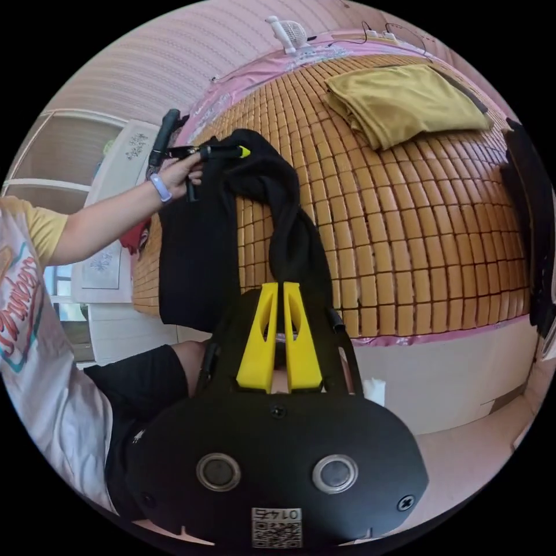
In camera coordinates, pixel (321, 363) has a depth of 6 centimeters.
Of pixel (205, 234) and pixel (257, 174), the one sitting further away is pixel (205, 234).
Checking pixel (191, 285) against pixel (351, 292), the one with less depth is pixel (351, 292).
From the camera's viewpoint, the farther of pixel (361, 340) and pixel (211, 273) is pixel (211, 273).
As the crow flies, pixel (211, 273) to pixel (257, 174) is 23 centimeters.
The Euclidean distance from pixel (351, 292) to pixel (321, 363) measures 16 centimeters.
